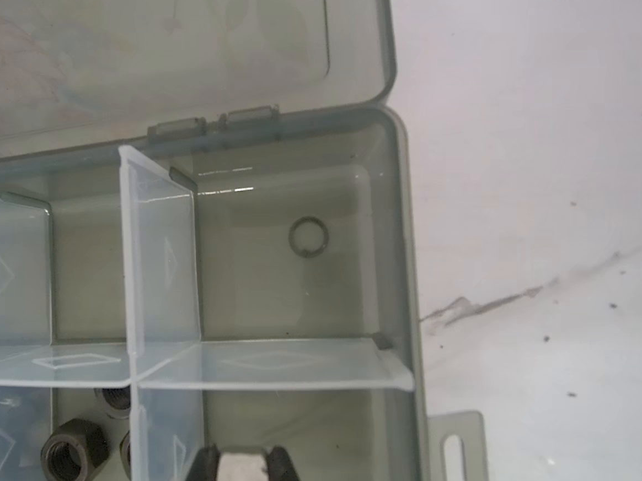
1. camera to the grey organiser box at (410, 287) distance pls
[A] 23 millimeters
[B] 11 millimeters
[C] 48 millimeters
[D] 100 millimeters
[D] 100 millimeters
2. What's the distance from my viewpoint to the spot at pixel (445, 423)?
[A] 103 millimeters
[B] 62 millimeters
[A] 103 millimeters
3. Who's farther from the camera here, the spot at pixel (454, 338) or the spot at pixel (35, 382)?
[A] the spot at pixel (454, 338)
[B] the spot at pixel (35, 382)
[A] the spot at pixel (454, 338)
4. Which sits further from the lens, the spot at pixel (160, 218) or the spot at pixel (86, 98)?
[A] the spot at pixel (86, 98)
[B] the spot at pixel (160, 218)
[A] the spot at pixel (86, 98)
